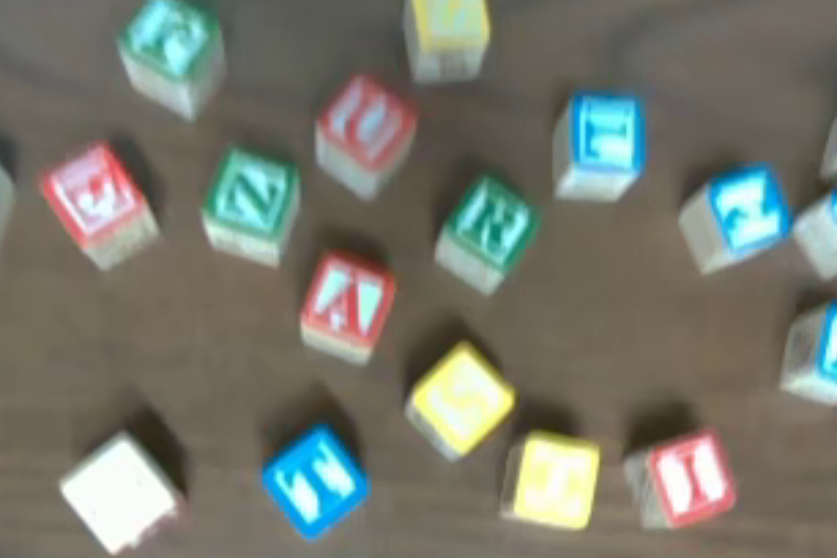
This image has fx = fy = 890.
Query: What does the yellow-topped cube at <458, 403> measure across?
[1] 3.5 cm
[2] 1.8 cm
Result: 1
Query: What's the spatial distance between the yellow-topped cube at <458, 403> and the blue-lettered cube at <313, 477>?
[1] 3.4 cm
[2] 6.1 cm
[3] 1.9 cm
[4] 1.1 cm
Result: 2
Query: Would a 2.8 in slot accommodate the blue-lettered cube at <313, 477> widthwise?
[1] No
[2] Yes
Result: 2
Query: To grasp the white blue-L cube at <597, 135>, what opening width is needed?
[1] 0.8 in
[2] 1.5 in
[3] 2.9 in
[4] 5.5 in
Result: 2
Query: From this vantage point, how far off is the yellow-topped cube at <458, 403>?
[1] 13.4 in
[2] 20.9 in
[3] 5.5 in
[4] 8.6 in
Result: 1
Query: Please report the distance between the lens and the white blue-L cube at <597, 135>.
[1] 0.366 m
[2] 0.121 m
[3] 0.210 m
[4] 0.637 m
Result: 1
